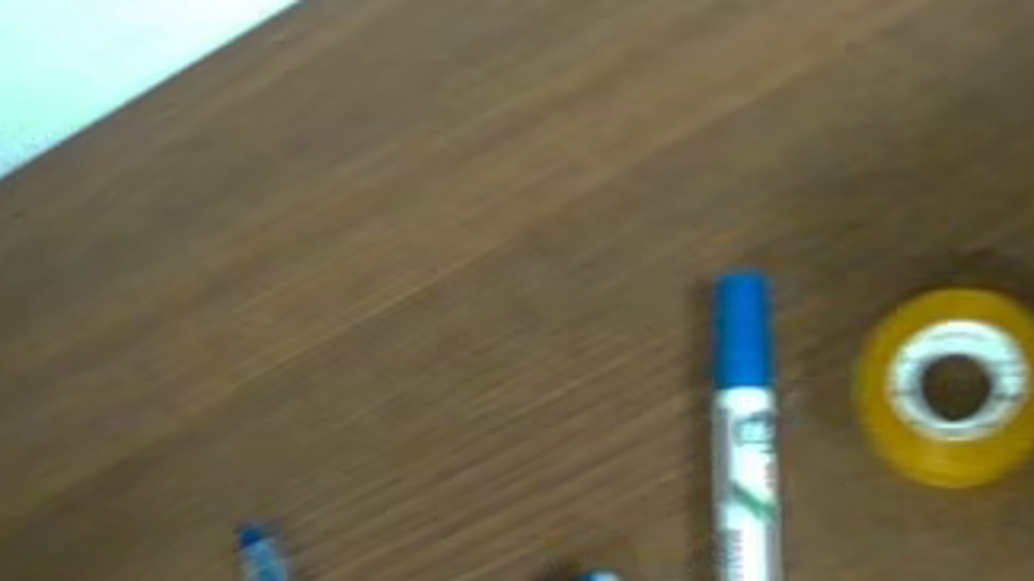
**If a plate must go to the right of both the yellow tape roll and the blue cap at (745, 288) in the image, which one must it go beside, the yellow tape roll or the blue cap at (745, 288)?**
the yellow tape roll

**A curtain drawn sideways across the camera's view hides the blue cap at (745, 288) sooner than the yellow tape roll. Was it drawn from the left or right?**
left

